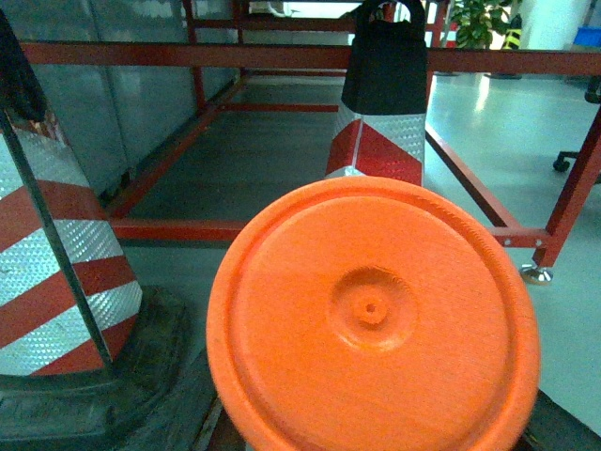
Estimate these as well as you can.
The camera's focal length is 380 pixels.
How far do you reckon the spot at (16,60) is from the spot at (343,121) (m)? 0.451
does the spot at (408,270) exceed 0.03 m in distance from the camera yes
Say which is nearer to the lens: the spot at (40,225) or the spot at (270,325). spot at (270,325)
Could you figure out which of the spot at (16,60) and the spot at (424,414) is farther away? spot at (16,60)
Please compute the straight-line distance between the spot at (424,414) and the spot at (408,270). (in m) 0.023
